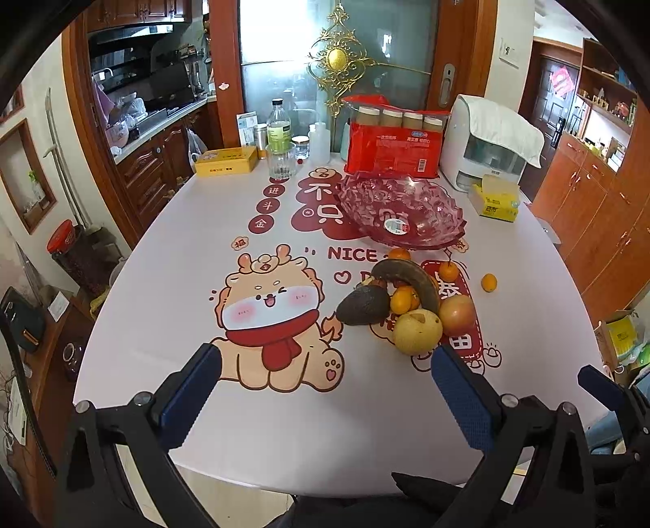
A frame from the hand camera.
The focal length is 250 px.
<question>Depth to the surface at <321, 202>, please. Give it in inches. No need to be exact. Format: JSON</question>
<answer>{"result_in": 23}</answer>
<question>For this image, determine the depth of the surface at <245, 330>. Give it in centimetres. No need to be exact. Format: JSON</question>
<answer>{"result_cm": 36}</answer>
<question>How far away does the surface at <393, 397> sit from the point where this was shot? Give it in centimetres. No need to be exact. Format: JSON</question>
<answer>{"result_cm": 30}</answer>
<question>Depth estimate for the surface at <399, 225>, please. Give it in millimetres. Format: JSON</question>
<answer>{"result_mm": 523}</answer>
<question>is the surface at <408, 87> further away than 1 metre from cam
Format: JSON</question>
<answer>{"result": false}</answer>
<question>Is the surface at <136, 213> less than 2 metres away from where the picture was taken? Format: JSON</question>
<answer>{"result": true}</answer>
